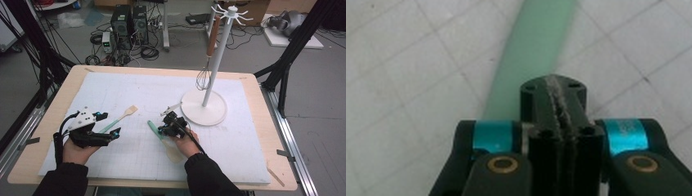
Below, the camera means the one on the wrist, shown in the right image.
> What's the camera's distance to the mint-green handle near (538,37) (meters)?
0.111
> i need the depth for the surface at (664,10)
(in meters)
0.121
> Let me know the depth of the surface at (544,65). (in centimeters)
10.8
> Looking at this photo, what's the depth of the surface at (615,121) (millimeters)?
78
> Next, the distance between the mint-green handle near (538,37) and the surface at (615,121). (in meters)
0.043
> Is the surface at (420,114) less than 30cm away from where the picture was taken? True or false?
true
